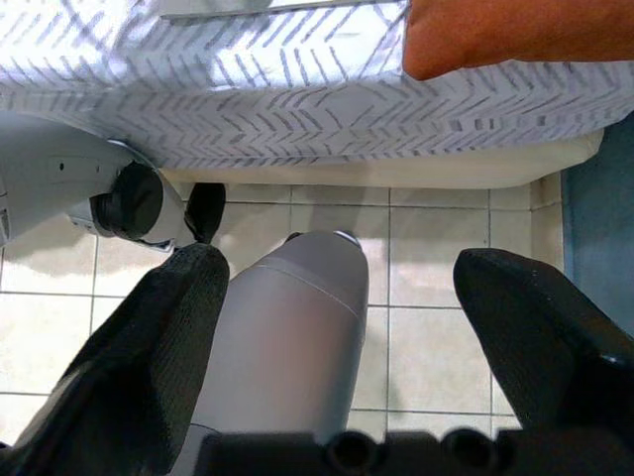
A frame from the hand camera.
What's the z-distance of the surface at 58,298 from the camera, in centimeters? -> I'd say 75.8 cm.
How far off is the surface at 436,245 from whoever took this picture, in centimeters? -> Somewhere near 73.4 cm.
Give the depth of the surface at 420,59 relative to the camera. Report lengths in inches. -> Around 10.4 in.
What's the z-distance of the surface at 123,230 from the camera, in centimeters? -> I'd estimate 40.0 cm.
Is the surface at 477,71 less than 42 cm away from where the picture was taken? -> Yes
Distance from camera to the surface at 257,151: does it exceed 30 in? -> No
